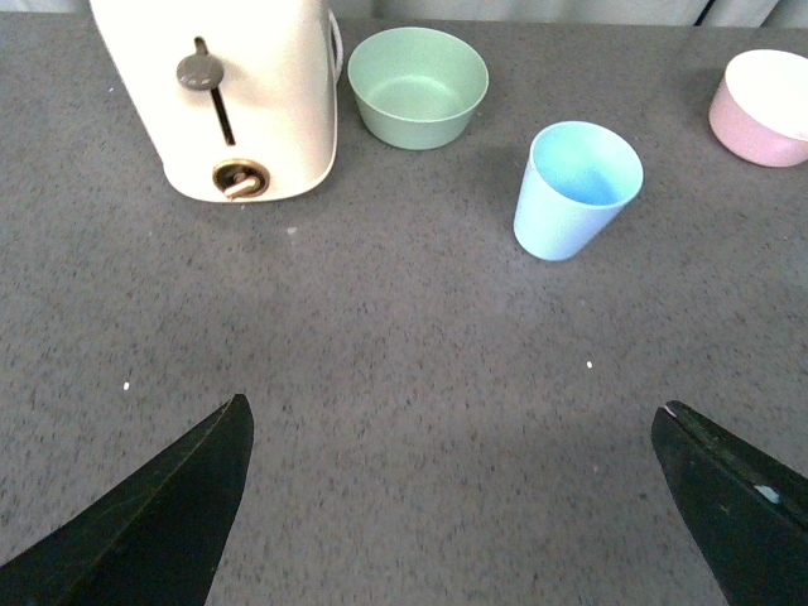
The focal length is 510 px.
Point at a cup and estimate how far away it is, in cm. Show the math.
Location: (585, 171)
Endpoints: (515, 235), (617, 135)
Apparent span = √((617 − 515)² + (235 − 135)²) = 143 px
True span ≈ 9.8 cm
Depth = focal length × true span / apparent span = 510 × 9.8 / 143 = 35.0 cm
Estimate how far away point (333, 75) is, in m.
0.417
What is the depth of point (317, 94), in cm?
33.0
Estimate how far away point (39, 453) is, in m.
0.299
